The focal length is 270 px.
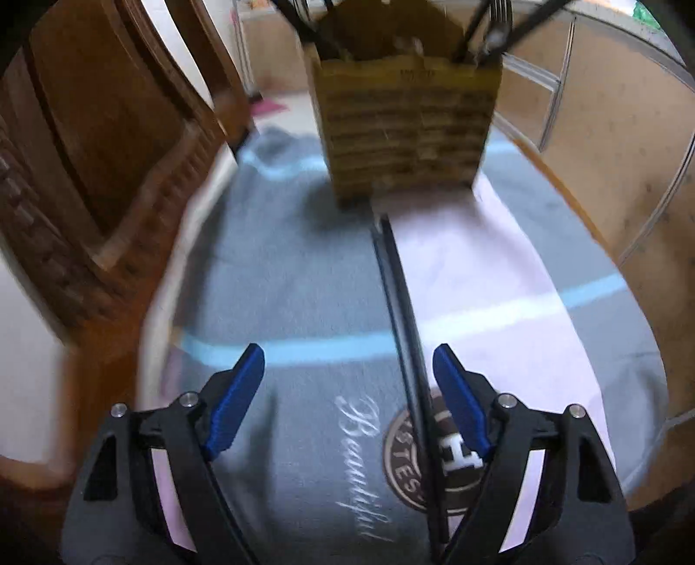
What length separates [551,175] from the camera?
26.2 centimetres

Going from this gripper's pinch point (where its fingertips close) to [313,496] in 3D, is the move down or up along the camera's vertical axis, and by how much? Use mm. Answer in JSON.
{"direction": "down", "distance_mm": 84}

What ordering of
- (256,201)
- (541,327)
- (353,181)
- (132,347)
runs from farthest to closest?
(256,201), (353,181), (541,327), (132,347)

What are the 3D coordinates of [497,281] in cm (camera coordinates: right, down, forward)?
(10.9, 0.4, 17.5)

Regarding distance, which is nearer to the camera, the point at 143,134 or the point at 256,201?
the point at 143,134

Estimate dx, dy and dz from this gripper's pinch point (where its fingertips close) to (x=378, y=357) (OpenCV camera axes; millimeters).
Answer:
(19, 14, 24)

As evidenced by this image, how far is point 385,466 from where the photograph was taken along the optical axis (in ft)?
0.381

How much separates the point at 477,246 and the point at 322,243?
0.124 meters

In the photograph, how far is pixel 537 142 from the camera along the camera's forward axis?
568 millimetres

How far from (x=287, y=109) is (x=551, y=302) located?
5.903 ft

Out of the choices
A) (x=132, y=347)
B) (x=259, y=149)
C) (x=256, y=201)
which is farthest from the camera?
(x=259, y=149)

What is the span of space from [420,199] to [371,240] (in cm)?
6.5

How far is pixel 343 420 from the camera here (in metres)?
0.133

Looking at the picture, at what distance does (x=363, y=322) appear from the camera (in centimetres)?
16.9

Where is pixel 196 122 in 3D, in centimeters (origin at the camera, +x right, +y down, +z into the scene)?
(-12.0, -12.2, 16.2)

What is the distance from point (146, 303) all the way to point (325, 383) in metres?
0.108

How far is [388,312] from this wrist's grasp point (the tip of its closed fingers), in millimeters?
50

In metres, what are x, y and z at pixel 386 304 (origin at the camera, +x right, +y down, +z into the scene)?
(0.025, 0.019, 0.175)

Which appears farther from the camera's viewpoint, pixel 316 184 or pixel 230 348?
pixel 316 184

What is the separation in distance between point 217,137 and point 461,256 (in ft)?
0.745

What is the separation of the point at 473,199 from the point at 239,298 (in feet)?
0.719

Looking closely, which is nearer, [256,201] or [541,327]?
[541,327]

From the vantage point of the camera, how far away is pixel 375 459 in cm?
11.9

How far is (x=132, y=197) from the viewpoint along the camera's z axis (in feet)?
0.346

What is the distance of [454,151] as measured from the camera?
20.0 cm

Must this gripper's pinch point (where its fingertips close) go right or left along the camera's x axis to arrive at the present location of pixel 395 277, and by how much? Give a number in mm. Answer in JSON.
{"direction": "right", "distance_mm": 33}

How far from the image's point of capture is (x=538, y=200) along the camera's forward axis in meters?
0.216
